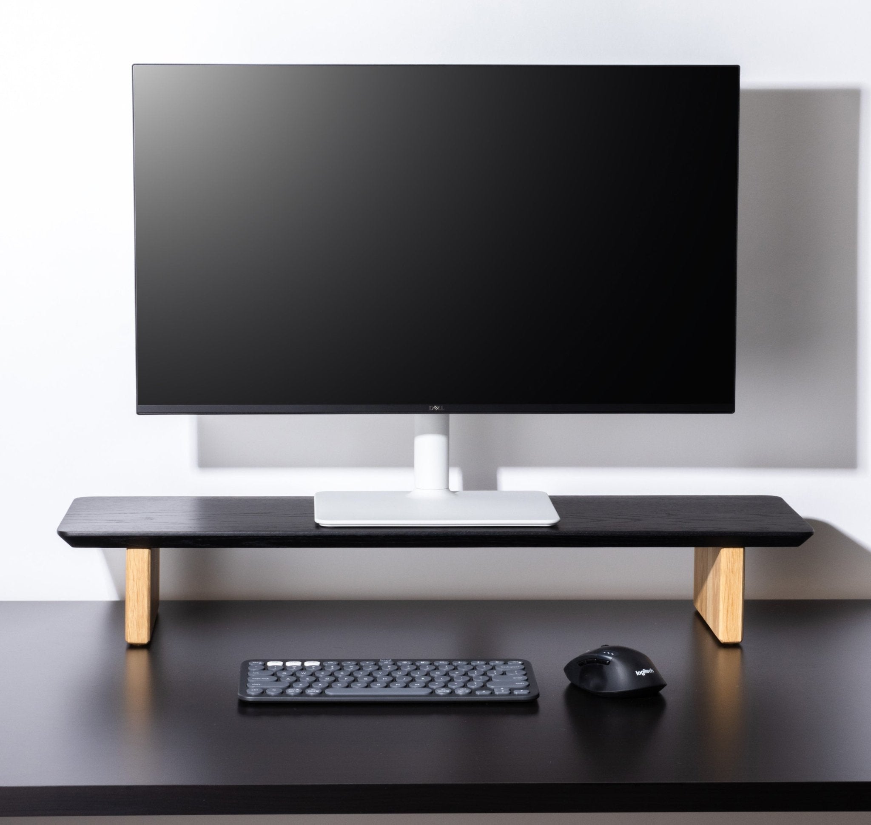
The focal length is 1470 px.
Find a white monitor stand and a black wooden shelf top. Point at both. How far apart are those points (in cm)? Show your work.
White monitor stand: pixel (433, 496), depth ≈ 153.9 cm
Black wooden shelf top: pixel (570, 527), depth ≈ 148.7 cm
Difference across the image ≈ 14.2 cm
Depth difference = 153.9 - 148.7 = 5.2 cm
Total distance = √(difference across the image² + depth difference²) = √(14.2² + 5.2²) = 15.1 cm
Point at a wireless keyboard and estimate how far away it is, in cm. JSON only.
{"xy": [388, 679], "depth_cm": 134.7}
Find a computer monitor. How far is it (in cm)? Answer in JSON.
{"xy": [434, 248], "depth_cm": 148.0}
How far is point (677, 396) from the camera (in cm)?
149.9
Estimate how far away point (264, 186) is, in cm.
147.0
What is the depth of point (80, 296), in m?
1.622
